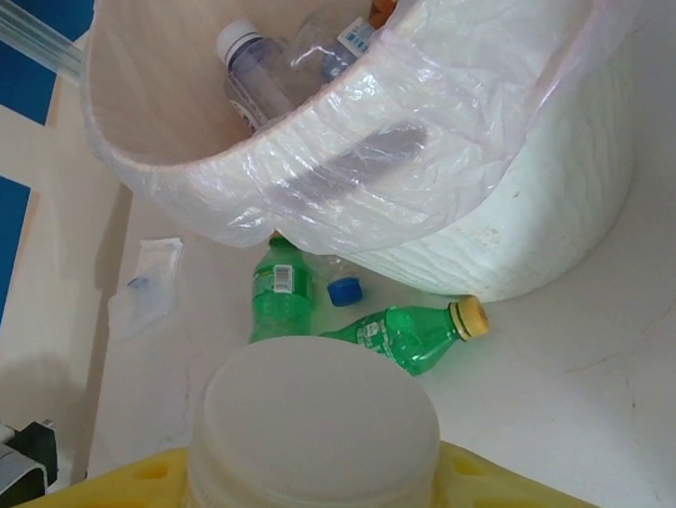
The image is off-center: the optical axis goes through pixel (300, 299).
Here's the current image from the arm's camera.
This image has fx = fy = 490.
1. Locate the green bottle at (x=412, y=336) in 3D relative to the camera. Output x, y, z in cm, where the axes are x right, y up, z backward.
(8.6, -2.8, -38.0)
